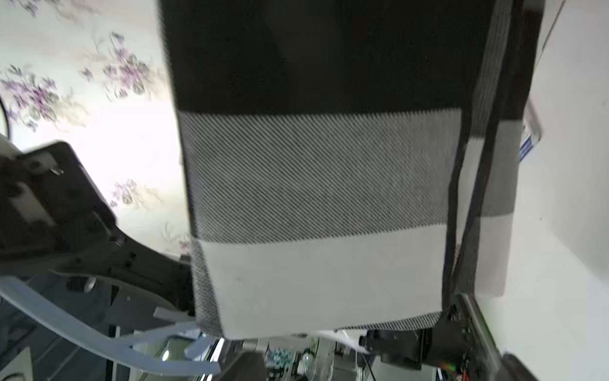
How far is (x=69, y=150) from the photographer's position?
0.253 meters

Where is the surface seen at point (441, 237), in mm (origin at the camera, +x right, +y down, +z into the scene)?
(83, 26, 186)

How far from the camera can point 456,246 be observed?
19.0cm

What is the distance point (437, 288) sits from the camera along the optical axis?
19.9cm

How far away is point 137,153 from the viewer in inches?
30.32

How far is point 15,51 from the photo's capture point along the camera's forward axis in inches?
28.73

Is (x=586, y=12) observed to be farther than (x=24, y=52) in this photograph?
No

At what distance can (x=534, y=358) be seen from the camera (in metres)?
0.310

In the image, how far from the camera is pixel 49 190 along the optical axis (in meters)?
0.247

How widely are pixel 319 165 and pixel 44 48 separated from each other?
2.523ft

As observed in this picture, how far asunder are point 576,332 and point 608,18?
1.090 ft

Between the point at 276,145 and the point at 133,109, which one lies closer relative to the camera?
the point at 276,145

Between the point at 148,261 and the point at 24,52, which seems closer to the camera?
the point at 148,261

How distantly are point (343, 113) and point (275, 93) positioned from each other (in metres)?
0.033

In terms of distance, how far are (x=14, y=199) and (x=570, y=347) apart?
0.432m

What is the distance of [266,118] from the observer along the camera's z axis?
16.3 cm

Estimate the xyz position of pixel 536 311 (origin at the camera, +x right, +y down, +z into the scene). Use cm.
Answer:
(25.6, 12.5, 32.4)

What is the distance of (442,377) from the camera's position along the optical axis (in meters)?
0.445

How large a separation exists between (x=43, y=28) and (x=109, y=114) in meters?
0.168

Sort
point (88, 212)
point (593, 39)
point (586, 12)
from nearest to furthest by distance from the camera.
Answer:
point (88, 212), point (593, 39), point (586, 12)

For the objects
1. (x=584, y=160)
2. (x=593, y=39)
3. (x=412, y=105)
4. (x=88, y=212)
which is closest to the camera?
(x=412, y=105)

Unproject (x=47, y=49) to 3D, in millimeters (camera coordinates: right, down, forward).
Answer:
(-468, -248, 721)

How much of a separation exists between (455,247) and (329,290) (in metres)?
0.081
